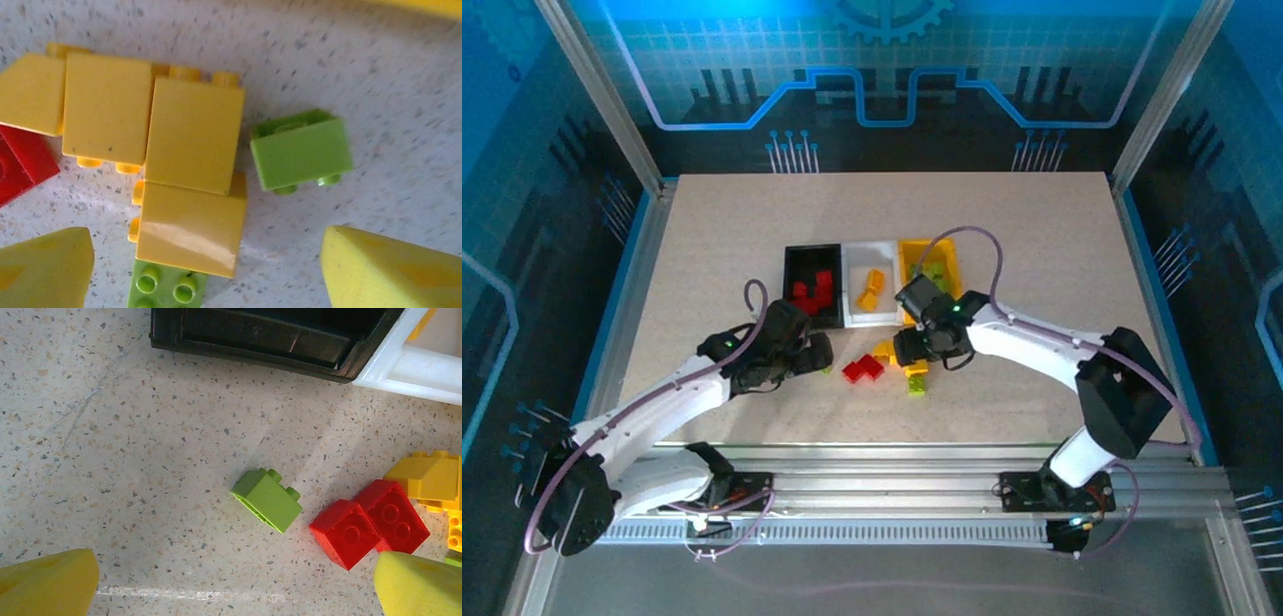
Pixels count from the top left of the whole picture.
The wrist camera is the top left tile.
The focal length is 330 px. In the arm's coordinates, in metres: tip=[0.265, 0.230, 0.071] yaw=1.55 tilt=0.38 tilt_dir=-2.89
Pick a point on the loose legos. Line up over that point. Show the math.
Loose legos: pixel (184, 134)
Spot straight below the gripper: (213, 209)
Gap right in the picture ≈ -0.011 m
Gap up in the picture ≈ 0.027 m
Picture right, in the arm's axes = (cos(yaw), sin(yaw)) = (cos(1.55), sin(1.55)) = (0.021, 1.000)
Picture up, in the arm's axes = (-sin(yaw), cos(yaw)) = (-1.000, 0.021)
Move = gap right × picture right + gap up × picture up = -0.011 × (0.021, 1.000) + 0.027 × (-1.000, 0.021) = (-0.027, -0.010) m
Target = tip + move = (0.265, 0.230) + (-0.027, -0.010) = (0.238, 0.220) m
Length of the move = √((-0.027)² + (-0.010)²) = 0.029 m
Lined up to begin with (within 0.02 m)? 0.029 ≥ 0.02, so no
